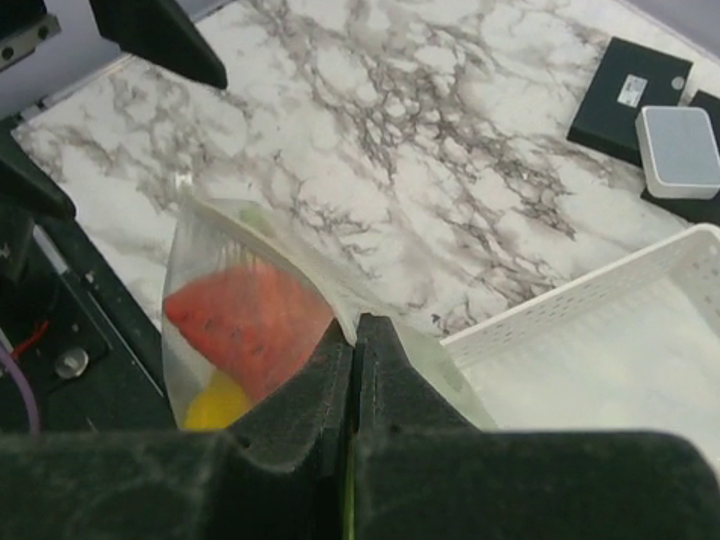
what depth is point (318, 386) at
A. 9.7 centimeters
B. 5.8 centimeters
A.
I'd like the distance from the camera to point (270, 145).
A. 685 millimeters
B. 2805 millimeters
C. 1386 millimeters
A.
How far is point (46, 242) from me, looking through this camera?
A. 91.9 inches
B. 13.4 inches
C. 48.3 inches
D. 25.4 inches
D.
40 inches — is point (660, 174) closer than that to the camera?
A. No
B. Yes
B.
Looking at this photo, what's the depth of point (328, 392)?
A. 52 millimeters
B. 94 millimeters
B.
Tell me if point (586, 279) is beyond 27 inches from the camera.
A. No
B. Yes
A.
